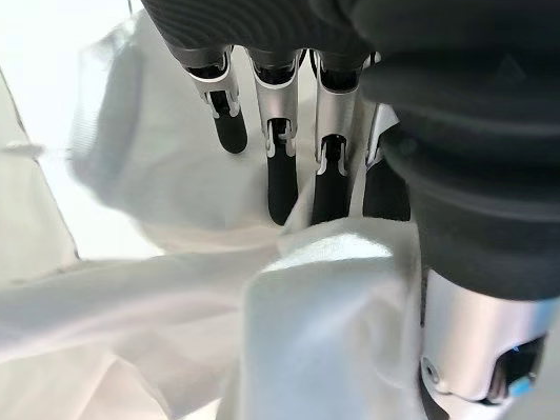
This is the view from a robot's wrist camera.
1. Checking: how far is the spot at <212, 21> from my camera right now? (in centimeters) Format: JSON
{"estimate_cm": 8.2}
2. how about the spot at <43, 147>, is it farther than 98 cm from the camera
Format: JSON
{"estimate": false}
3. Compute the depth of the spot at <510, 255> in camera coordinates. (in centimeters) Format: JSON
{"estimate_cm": 5.4}
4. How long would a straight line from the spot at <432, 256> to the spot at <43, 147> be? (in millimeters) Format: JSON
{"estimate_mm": 677}
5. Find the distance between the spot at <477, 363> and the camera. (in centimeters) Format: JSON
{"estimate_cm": 7.0}
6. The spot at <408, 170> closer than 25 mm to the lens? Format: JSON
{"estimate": false}
